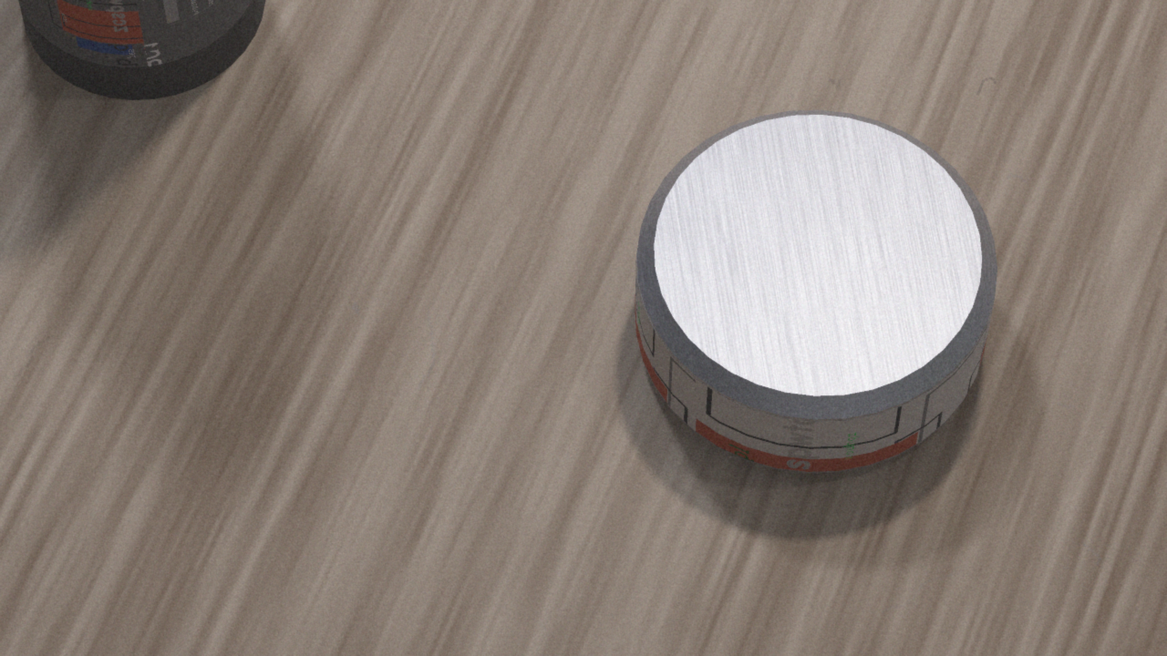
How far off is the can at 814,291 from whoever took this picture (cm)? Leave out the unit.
84.4

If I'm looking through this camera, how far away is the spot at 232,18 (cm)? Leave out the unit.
90.3

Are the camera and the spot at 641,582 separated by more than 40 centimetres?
Yes

